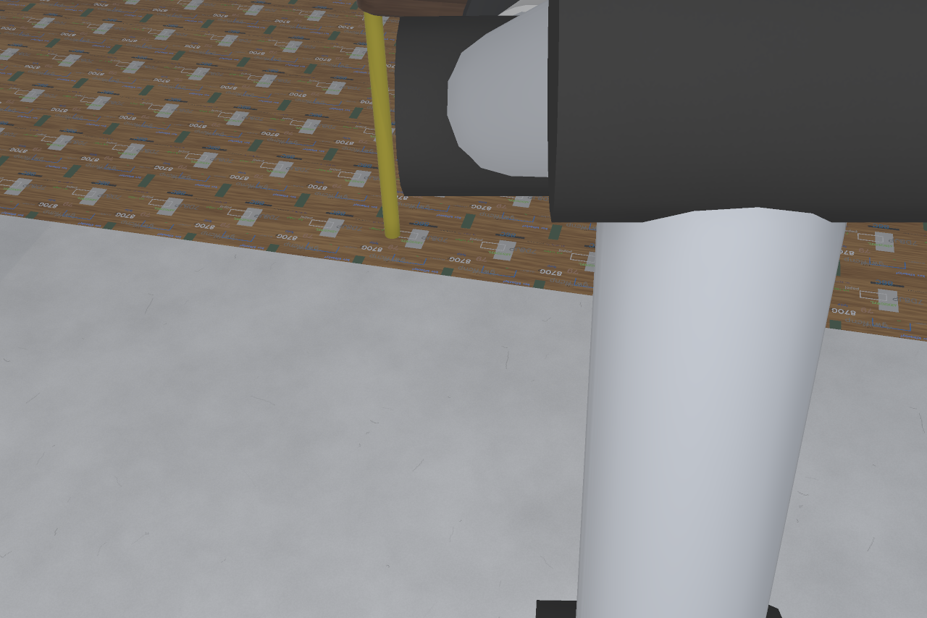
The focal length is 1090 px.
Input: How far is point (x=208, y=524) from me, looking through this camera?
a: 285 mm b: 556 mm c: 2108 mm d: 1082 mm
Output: b
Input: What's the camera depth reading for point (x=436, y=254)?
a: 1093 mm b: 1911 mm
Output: b
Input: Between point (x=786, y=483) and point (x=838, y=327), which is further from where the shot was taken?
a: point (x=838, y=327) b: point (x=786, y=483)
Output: a
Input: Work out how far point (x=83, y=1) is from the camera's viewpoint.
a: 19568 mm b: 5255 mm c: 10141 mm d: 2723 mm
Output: d
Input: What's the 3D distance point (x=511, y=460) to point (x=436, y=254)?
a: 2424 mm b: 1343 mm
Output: b
